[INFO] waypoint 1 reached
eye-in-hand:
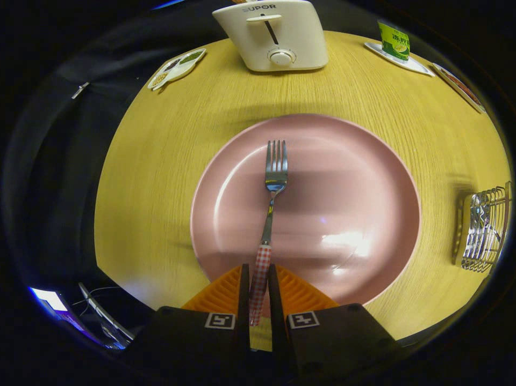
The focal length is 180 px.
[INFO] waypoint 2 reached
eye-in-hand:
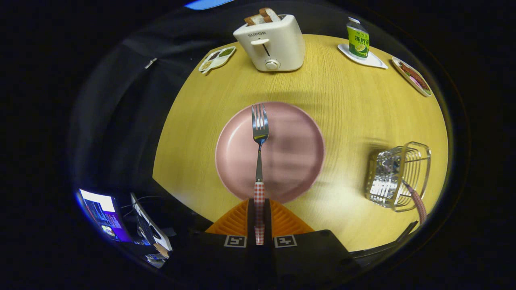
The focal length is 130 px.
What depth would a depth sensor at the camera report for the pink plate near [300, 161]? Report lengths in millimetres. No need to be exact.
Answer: 214
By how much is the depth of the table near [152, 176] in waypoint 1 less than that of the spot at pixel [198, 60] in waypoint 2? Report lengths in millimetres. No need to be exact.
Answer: 363
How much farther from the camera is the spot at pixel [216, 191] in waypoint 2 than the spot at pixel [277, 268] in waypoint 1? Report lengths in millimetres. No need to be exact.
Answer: 142
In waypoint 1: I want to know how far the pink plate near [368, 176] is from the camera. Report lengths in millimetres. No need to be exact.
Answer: 136
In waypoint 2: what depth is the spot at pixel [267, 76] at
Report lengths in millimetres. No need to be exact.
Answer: 286
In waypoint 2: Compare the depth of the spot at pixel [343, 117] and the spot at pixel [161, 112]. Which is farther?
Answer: spot at pixel [161, 112]
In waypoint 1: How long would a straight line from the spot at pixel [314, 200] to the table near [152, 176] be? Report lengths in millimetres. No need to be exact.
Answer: 213
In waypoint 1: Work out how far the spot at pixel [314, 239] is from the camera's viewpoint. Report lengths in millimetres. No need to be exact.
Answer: 140
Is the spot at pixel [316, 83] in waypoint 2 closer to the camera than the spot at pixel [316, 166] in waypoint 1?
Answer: No.
